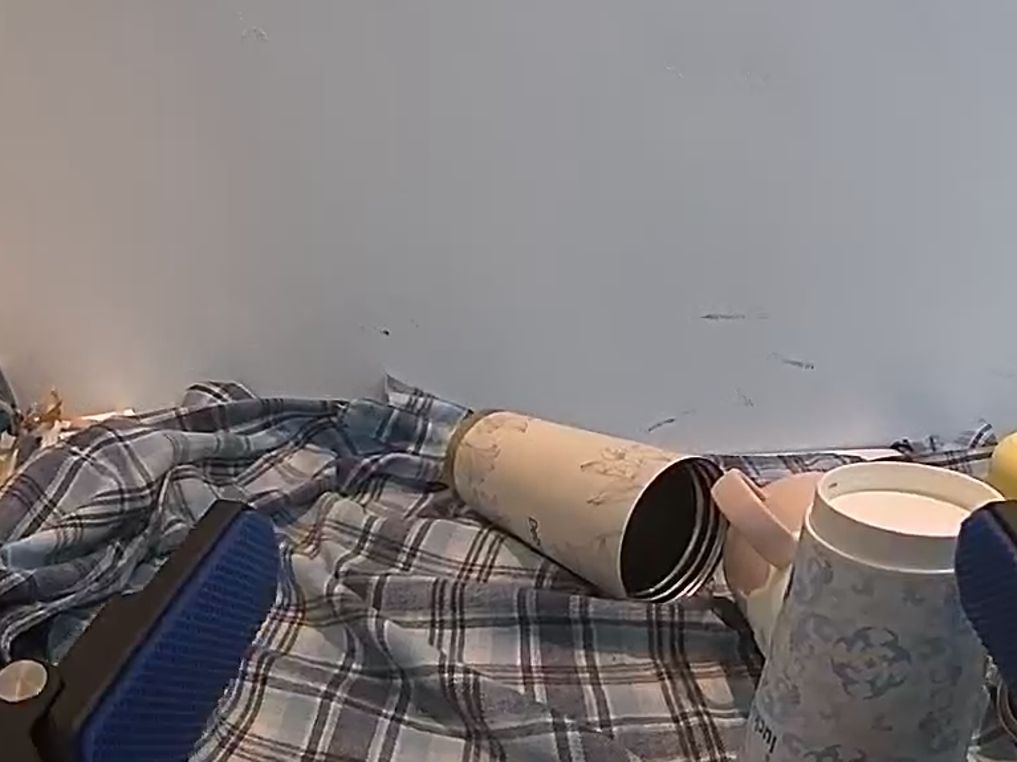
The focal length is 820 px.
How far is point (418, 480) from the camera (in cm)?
51.8
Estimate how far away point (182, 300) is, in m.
0.542
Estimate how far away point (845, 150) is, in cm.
64.1
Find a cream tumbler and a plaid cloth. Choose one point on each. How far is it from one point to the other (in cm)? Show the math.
Cream tumbler: pixel (581, 502), depth ≈ 39.5 cm
Plaid cloth: pixel (409, 700), depth ≈ 30.3 cm
Difference across the image ≈ 9.7 cm
Depth difference = 39.5 - 30.3 = 9.2 cm
Total distance = √(difference across the image² + depth difference²) = √(9.7² + 9.2²) = 13.4 cm
